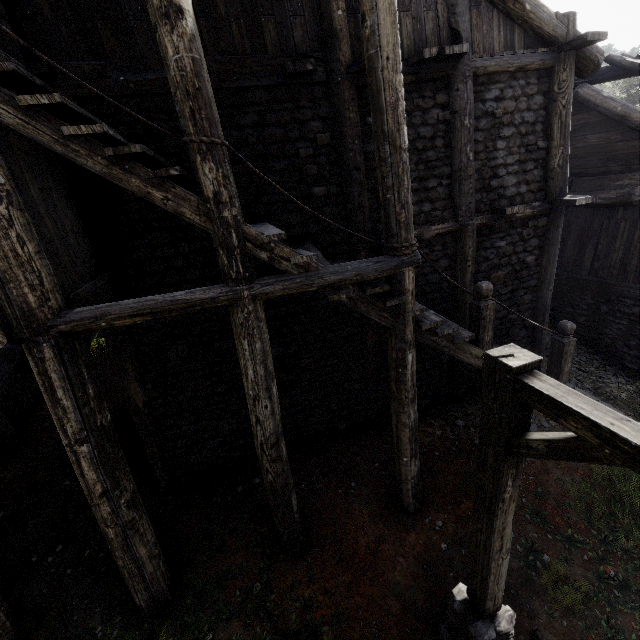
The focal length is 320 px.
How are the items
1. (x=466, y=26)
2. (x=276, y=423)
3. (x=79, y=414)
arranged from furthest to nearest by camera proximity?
(x=466, y=26) > (x=276, y=423) > (x=79, y=414)

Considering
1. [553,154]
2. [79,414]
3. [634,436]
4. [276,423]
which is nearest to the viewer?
[634,436]

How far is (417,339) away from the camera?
5129 millimetres

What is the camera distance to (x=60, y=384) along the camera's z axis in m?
3.85

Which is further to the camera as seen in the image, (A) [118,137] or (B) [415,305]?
(B) [415,305]

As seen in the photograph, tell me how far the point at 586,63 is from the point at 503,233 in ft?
11.8

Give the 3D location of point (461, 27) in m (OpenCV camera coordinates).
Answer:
(2.53, -5.23, 5.72)

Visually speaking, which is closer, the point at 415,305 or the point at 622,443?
the point at 622,443

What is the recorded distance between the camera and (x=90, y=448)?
4.17m

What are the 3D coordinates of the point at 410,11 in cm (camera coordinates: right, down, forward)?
(158, -538, 558)

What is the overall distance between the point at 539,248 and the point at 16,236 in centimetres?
971

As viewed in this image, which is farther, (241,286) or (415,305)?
(415,305)

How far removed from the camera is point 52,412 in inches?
155

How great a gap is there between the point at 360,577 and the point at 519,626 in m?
2.38

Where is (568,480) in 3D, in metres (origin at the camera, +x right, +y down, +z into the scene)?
(5.21, 3.36, 6.70)

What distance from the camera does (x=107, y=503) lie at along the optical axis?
14.6 ft

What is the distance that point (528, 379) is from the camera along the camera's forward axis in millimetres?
2439

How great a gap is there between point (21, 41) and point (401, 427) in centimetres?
671

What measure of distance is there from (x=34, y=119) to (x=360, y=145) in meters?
4.73

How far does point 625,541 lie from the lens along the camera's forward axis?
5379mm

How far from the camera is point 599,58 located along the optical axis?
656 centimetres

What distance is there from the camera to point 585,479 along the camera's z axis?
6656 millimetres

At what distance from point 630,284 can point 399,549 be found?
9.27 meters
